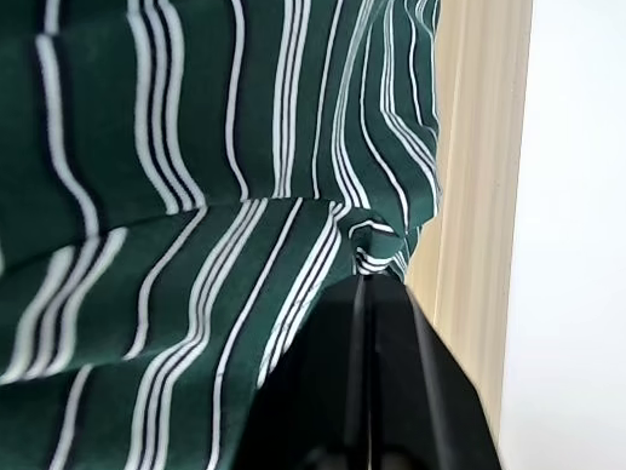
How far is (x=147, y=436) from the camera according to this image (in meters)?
0.09

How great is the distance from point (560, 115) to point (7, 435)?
702 millimetres

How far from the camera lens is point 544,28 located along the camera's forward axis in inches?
22.30

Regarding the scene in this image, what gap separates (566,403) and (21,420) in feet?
2.29

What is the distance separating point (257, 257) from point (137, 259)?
0.04 metres

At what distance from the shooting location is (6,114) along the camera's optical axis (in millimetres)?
63

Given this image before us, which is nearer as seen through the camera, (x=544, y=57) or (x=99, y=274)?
(x=99, y=274)

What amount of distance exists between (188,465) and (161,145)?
79 millimetres

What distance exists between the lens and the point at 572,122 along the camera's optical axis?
55.9 centimetres

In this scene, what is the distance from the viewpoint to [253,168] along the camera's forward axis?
0.11 m

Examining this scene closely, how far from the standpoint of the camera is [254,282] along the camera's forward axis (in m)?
0.11

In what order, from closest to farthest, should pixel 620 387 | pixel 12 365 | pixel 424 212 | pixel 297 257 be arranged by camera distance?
pixel 12 365 < pixel 297 257 < pixel 424 212 < pixel 620 387

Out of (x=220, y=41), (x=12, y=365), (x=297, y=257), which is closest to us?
(x=12, y=365)

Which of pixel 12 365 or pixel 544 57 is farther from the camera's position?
pixel 544 57

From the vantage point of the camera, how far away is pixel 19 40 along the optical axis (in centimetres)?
6.4

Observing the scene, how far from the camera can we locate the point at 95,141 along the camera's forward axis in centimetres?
7.3

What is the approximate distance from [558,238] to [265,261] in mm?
621

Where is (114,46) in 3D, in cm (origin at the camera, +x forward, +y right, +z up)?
(7.2, -3.7, 3.5)

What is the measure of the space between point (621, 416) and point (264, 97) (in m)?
0.70

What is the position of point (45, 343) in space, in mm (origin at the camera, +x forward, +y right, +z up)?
(67, -47, -19)

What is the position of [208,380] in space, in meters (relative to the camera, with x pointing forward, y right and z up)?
(0.102, -0.029, -0.041)

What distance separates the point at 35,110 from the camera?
6.5 centimetres

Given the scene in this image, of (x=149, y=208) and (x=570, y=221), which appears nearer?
(x=149, y=208)
